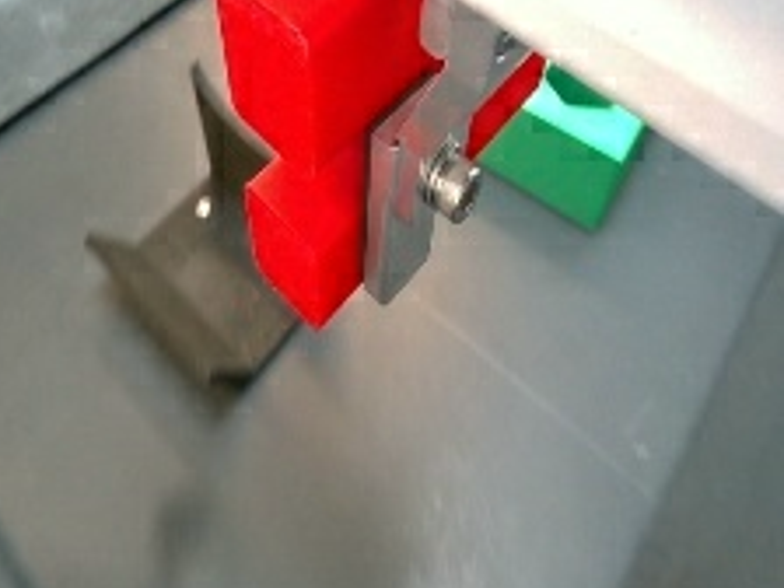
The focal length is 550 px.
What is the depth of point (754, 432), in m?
0.27
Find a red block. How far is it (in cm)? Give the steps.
Pixel: (306, 232)
Edges: (253, 234), (362, 234)
Size in pixels = 362 - 253 = 109 px
Physical size ≈ 2.7 cm
Depth = focal length × physical size / size in pixels = 550 × 2.7 / 109 = 13.6 cm
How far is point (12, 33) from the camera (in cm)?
44.7
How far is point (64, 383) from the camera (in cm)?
33.9
